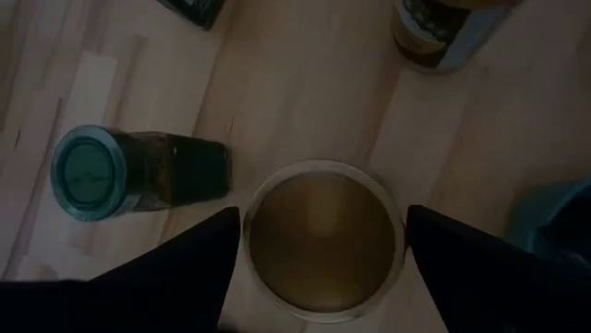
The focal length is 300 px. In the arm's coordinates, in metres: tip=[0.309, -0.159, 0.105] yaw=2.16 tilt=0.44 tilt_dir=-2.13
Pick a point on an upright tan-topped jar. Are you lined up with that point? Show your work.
Upright tan-topped jar: at (322, 235)
Going straight down, the gripper lands at: (325, 221)
Offset right in the picture ≈ -0.001 m
Offset up in the picture ≈ -0.004 m
Picture right, in the arm's axes = (cos(yaw), sin(yaw)) = (cos(2.16), sin(2.16)) = (-0.556, 0.831)
Picture up, in the arm's axes = (-sin(yaw), cos(yaw)) = (-0.831, -0.556)
Move = offset right × picture right + offset up × picture up = -0.001 × (-0.556, 0.831) + (-0.004) × (-0.831, -0.556) = (0.004, 0.001) m
Goal = tip + move = (0.309, -0.159) + (0.004, 0.001) = (0.313, -0.158) m
Length of the move = √(0.004² + 0.001²) = 0.004 m
Lined up (within 0.02 m)? 0.004 < 0.02, so yes
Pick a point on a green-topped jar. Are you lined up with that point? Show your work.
Green-topped jar: at (90, 173)
Going straight down, the gripper lands at: (325, 221)
Offset right in the picture ≈ -0.110 m
Offset up in the picture ≈ 0.019 m
Picture right, in the arm's axes = (cos(yaw), sin(yaw)) = (cos(2.16), sin(2.16)) = (-0.556, 0.831)
Picture up, in the arm's axes = (-sin(yaw), cos(yaw)) = (-0.831, -0.556)
Move = offset right × picture right + offset up × picture up = -0.110 × (-0.556, 0.831) + 0.019 × (-0.831, -0.556) = (0.045, -0.102) m
Goal = tip + move = (0.309, -0.159) + (0.045, -0.102) = (0.354, -0.261) m
Length of the move = √(0.045² + (-0.102)²) = 0.111 m
Lined up (within 0.02 m)? 0.111 ≥ 0.02, so no
